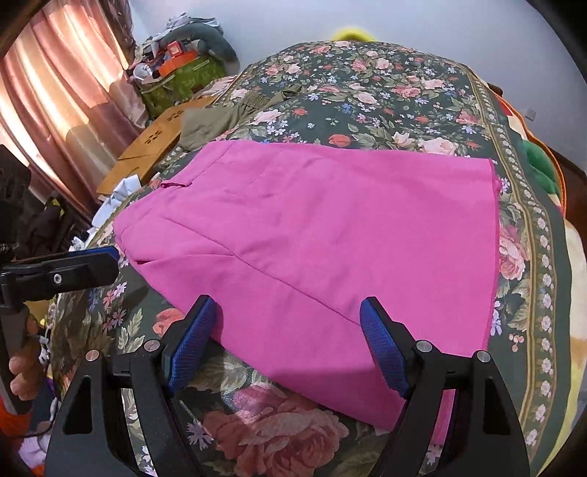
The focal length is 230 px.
Depth-wise, which is further back, point (x=401, y=290) or point (x=144, y=117)?
Answer:
point (x=144, y=117)
Which is further into the scene, point (x=362, y=183) or point (x=424, y=78)?
Answer:
point (x=424, y=78)
Less than 8 centimeters between the lens and point (x=147, y=255)? Reply YES or NO.
Answer:
NO
Tell me the distance from the viewpoint to point (x=214, y=429).
Answer:
7.4 centimeters
the depth at point (x=205, y=424)?
Answer:
7.5 centimeters
